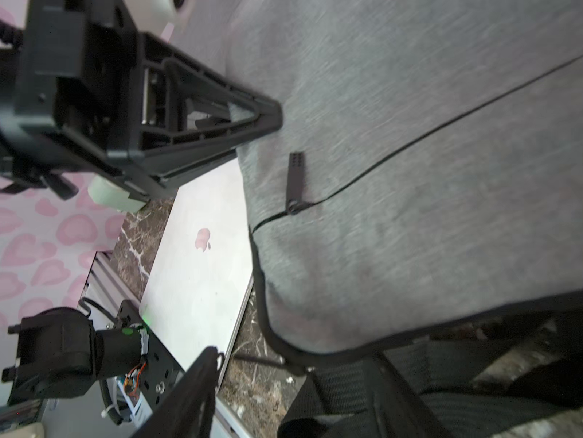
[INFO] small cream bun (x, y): small cream bun not found
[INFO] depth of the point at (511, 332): 0.163 meters
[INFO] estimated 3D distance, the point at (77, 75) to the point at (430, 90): 0.146 meters
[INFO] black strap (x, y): (349, 394)
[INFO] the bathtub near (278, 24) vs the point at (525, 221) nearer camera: not in view
